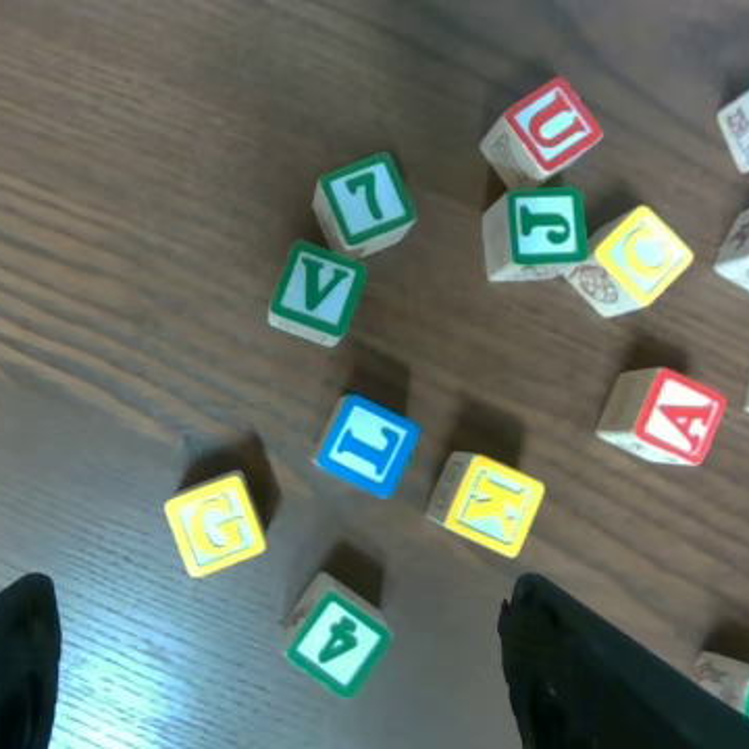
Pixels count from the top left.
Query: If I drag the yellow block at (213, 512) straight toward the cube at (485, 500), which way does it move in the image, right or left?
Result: right
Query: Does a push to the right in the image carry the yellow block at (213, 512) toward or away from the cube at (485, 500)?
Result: toward
